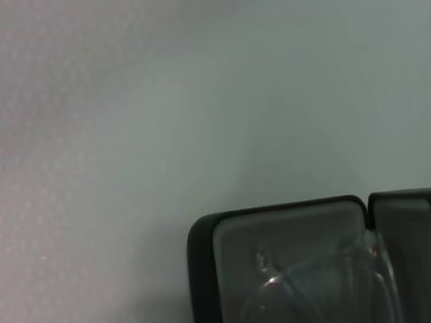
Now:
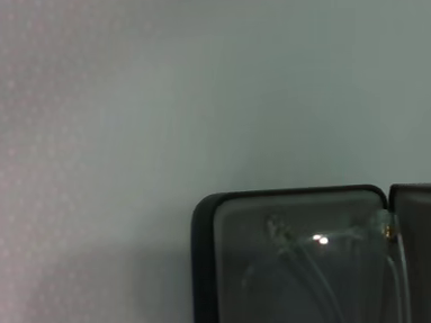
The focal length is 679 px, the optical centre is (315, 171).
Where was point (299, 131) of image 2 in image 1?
[294, 152]
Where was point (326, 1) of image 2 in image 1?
[316, 28]
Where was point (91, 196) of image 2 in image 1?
[93, 221]
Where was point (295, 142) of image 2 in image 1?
[290, 163]
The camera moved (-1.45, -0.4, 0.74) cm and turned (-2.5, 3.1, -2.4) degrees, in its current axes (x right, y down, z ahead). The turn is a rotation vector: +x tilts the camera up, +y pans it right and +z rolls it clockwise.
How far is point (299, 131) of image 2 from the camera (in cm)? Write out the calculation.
In image 1: (294, 152)
Lens distortion: small
With the camera's turn undone = (294, 152) rotated by (2.5, -3.1, 2.4) degrees = (258, 121)
Parallax in x = 258 − 299 = -41 px
Pixels from centre = 258 − 315 = -57 px
Depth = (focal length × move right − pixels from centre × move ahead) / parallax = (679 × (-1.45) − (-57) × 0.74) / (-41) = (-984.55 − (-42.18)) / (-41) = -942.37 / (-41) = 23.0 cm
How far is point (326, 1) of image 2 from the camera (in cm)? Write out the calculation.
In image 1: (316, 28)
Lens distortion: small
With the camera's turn undone = (316, 28) rotated by (2.5, -3.1, 2.4) degrees = (286, -4)
Parallax in x = 286 − 326 = -40 px
Pixels from centre = 286 − 315 = -29 px
Depth = (focal length × move right − pixels from centre × move ahead) / parallax = (679 × (-1.45) − (-29) × 0.74) / (-40) = (-984.55 − (-21.46)) / (-40) = -963.09 / (-40) = 24.1 cm
